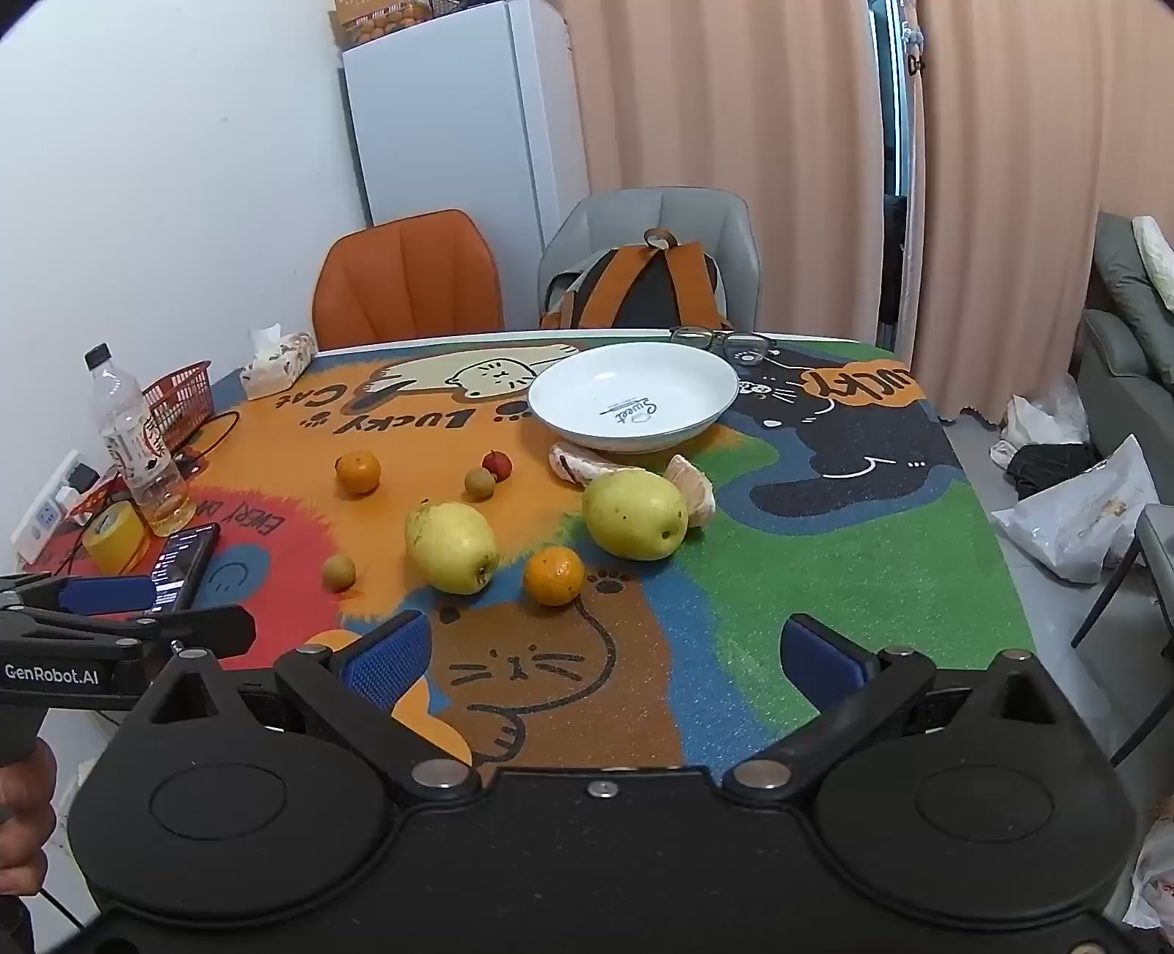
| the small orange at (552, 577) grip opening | 0.04 metres. |
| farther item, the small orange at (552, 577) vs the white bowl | The white bowl. |
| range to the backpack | 0.97 metres. |
